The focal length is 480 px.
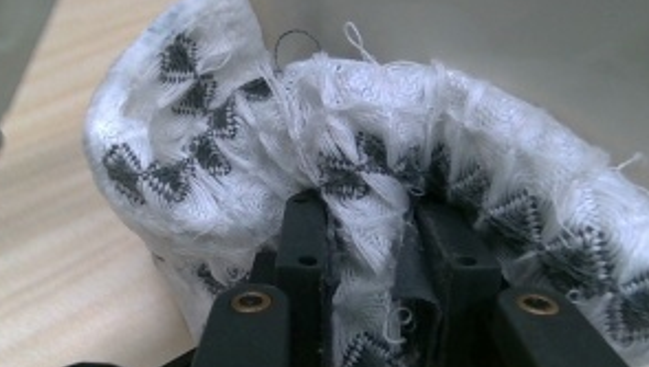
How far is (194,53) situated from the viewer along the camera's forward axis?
0.106 meters

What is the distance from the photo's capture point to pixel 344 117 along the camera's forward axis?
0.304 ft

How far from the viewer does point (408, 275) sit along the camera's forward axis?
8.4cm

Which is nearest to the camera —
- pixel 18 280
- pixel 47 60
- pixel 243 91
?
pixel 243 91

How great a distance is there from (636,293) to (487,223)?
27 mm

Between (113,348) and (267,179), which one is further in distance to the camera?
(113,348)

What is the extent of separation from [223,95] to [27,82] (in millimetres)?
118

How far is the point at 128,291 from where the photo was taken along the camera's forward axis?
0.138 metres

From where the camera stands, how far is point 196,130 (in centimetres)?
10.3

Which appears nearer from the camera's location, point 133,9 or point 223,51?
point 223,51

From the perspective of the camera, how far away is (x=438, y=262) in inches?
3.17

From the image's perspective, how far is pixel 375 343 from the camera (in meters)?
0.082

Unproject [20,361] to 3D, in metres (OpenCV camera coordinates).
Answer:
(-0.079, 0.047, 0.122)

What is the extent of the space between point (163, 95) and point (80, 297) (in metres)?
0.071

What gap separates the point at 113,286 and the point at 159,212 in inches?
2.29

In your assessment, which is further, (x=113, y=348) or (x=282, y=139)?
(x=113, y=348)

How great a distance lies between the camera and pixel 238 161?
100mm

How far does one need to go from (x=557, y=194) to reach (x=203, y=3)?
0.276 feet

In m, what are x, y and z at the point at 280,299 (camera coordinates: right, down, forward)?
(-0.006, 0.017, 0.069)

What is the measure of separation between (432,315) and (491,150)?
3.3cm

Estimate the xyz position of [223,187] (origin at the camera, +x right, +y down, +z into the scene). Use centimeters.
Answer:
(-2.1, 0.1, 9.7)

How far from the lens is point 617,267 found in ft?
0.259

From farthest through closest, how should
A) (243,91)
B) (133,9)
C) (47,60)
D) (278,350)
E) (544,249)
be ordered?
(133,9) > (47,60) > (243,91) > (544,249) > (278,350)
